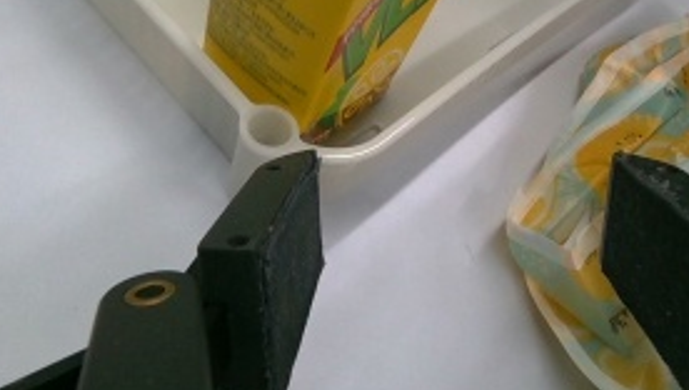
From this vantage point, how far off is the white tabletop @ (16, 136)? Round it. 17 centimetres
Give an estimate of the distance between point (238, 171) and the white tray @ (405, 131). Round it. 5 centimetres
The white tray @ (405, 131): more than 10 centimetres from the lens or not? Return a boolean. True
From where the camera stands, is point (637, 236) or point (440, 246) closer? Point (637, 236)
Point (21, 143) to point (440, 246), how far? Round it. 14 centimetres
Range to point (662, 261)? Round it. 8 centimetres
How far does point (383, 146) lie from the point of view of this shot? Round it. 16 centimetres
